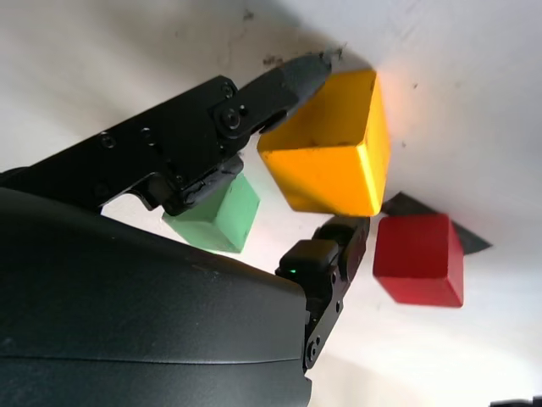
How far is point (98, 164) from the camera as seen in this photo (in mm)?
73

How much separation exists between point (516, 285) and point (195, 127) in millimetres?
298

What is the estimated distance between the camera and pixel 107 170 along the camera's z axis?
7.4cm

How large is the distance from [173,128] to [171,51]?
0.11 m

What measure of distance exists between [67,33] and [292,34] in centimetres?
12.8

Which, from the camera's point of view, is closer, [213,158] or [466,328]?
[213,158]

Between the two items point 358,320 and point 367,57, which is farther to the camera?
point 358,320

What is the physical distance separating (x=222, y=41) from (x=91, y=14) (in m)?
0.07

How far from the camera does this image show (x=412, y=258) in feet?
0.69

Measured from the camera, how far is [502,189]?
0.19 m

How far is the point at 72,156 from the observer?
7.0 centimetres

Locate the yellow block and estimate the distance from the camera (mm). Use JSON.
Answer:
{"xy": [330, 153], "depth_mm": 131}

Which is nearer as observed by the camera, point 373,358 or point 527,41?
point 527,41

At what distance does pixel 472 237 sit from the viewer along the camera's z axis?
23.3 cm

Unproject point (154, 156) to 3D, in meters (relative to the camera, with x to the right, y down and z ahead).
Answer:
(-0.030, -0.012, 0.080)

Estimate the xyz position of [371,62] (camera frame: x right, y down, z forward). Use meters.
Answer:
(0.042, -0.063, 0.148)

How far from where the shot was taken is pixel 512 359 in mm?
419

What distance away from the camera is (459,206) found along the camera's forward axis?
20.9 centimetres
